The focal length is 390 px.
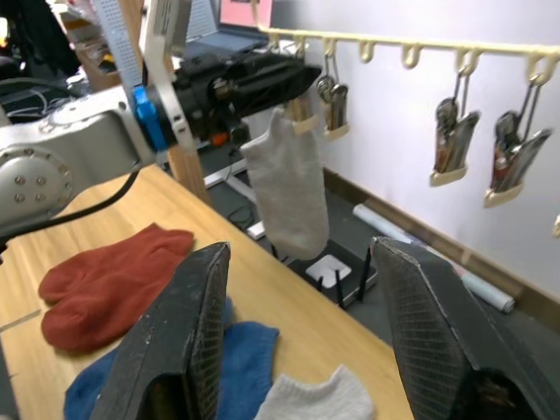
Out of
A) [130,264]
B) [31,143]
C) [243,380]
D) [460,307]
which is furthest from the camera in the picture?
[130,264]

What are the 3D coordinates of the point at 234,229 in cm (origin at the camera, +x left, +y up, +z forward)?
(6.2, -2.7, 52.5)

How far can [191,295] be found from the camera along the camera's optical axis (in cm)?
7.2

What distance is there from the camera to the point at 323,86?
0.314 meters

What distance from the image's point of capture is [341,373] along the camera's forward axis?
1.117 ft

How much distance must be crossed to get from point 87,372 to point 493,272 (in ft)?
3.595

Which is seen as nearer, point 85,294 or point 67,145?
point 67,145

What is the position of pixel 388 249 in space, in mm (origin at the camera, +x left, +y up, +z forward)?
(-26, -10, 95)

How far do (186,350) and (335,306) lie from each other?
36.2cm

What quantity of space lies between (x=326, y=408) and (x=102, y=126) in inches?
10.94

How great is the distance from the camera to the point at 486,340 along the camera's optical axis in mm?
62

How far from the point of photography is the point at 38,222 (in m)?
0.250

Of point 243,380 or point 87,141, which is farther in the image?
point 243,380

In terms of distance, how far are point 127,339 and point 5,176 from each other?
214mm

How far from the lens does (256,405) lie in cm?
32.8

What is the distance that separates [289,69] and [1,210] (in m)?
0.216

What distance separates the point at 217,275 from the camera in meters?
0.086

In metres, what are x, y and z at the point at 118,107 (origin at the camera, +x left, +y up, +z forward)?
(0.107, 0.068, 0.250)

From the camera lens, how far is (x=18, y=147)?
223 millimetres

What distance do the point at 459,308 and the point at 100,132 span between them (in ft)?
0.804

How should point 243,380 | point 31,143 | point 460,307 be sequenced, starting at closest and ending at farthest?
point 460,307
point 31,143
point 243,380

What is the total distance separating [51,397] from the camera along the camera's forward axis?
13.79 inches

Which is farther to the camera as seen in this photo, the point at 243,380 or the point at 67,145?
the point at 243,380
